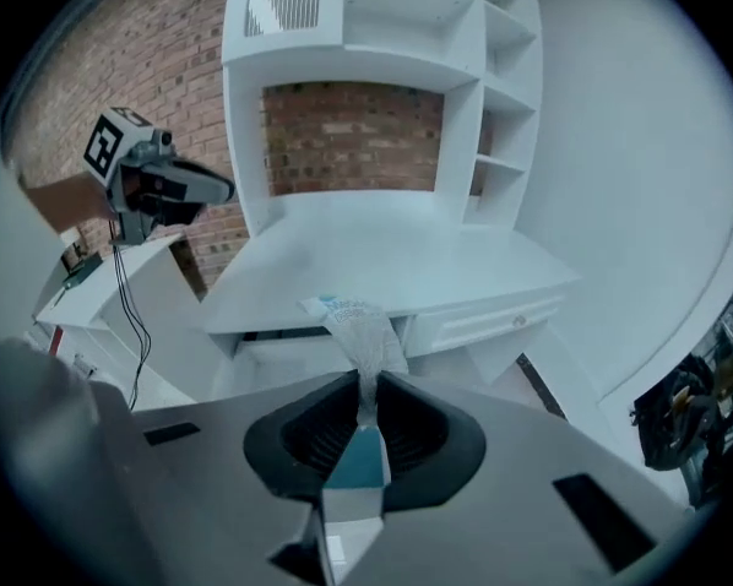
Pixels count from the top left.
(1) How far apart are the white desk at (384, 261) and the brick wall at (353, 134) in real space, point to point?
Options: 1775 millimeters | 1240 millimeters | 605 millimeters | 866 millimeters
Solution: 605 millimeters
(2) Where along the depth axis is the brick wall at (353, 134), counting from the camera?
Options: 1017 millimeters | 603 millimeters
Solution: 603 millimeters
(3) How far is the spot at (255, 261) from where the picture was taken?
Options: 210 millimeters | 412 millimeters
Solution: 412 millimeters
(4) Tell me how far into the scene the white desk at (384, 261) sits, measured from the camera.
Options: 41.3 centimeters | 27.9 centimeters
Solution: 41.3 centimeters
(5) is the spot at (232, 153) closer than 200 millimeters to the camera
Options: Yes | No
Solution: No
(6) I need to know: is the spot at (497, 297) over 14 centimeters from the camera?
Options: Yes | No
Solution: Yes
